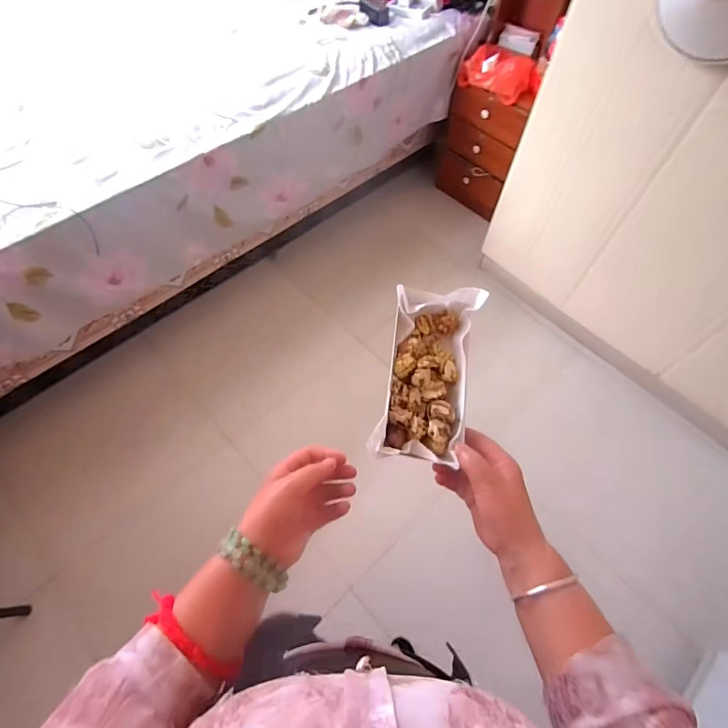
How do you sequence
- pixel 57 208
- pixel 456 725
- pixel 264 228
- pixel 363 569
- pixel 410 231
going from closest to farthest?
pixel 456 725, pixel 57 208, pixel 363 569, pixel 264 228, pixel 410 231

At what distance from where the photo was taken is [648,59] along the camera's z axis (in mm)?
968

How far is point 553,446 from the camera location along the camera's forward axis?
5.595ft

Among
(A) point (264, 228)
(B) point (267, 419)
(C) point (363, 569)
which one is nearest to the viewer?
(C) point (363, 569)

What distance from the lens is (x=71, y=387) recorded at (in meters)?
1.438

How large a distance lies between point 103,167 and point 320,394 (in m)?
0.832

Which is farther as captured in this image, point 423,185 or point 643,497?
point 423,185

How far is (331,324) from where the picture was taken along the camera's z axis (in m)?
1.441

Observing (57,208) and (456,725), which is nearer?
(456,725)

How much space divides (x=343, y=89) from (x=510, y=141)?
62.4cm

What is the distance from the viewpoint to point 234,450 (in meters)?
1.364

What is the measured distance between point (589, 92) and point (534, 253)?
51.1 cm

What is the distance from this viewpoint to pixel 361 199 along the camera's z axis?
1.844 meters

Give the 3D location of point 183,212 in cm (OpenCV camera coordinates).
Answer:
(-50.8, -42.9, 119.2)

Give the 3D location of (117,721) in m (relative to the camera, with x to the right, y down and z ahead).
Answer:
(-0.159, 0.231, 0.273)

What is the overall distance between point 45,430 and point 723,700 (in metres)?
1.942

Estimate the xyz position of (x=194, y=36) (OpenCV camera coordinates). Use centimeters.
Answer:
(-57.8, -111.9, 144.4)

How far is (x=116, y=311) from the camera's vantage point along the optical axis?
4.323 ft

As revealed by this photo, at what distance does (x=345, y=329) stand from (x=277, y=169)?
55.2 cm

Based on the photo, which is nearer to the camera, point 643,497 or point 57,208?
point 57,208

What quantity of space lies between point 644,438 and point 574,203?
35.19 inches

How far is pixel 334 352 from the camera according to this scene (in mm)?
1358

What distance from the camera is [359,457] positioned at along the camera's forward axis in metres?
1.266
